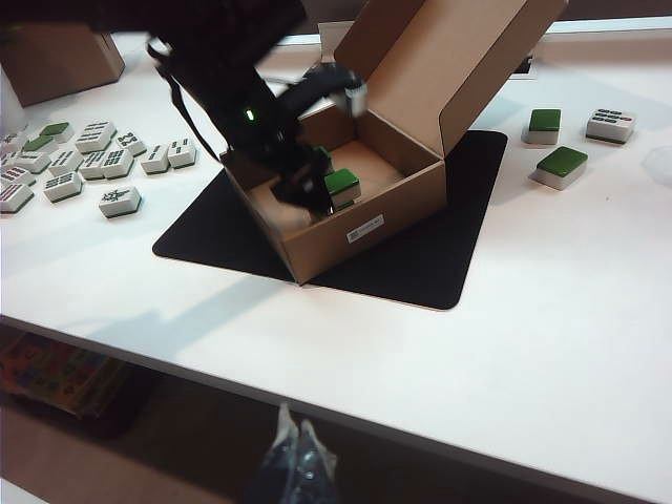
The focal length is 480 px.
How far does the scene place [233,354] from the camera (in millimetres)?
437

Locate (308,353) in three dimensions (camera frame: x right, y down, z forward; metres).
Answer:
(-0.030, 0.091, 0.422)

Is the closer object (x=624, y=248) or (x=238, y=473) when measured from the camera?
(x=624, y=248)

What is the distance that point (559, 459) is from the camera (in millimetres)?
322

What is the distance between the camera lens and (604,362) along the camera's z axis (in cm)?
36.5

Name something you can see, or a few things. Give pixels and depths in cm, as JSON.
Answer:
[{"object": "black mat", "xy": [420, 263], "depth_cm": 47.0}]

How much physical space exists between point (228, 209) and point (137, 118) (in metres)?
0.387

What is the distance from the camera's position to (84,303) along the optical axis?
20.70 inches

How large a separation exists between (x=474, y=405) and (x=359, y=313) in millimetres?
131

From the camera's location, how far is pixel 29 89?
983mm

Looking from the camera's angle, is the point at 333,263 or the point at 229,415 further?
the point at 229,415

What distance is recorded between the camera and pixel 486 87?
453 millimetres

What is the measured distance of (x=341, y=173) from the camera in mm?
524

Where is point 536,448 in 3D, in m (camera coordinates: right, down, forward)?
(0.133, 0.137, 0.330)

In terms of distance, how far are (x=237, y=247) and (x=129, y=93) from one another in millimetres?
583

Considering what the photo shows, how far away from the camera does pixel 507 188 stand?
529mm

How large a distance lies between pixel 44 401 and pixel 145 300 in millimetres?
882

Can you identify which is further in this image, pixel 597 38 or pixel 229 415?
pixel 229 415
